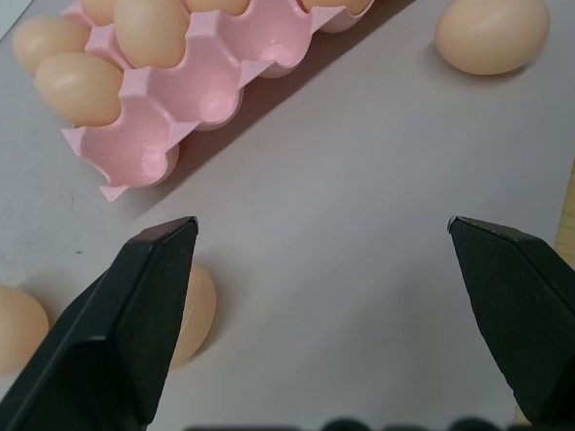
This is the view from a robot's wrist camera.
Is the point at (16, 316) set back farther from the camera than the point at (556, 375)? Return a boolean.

True

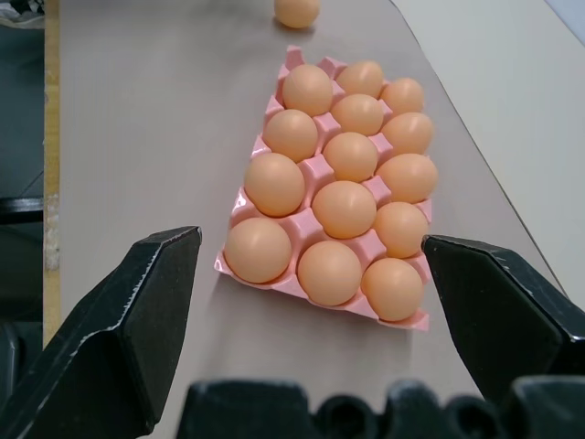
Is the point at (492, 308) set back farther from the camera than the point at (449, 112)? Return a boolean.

False

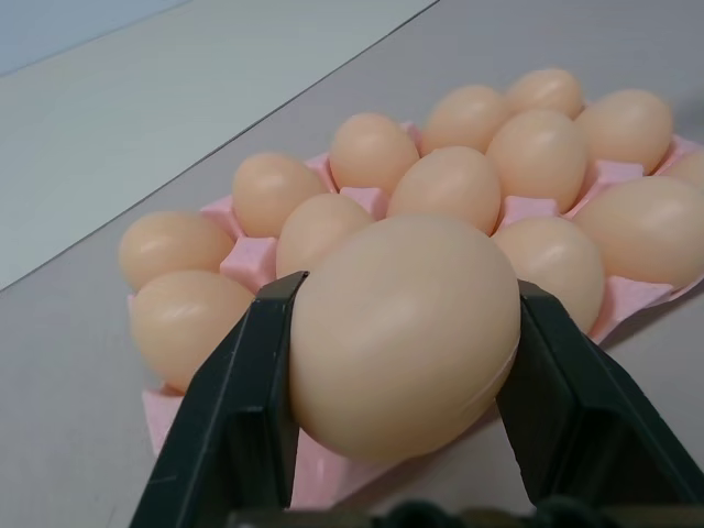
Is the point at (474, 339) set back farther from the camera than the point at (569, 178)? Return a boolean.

False

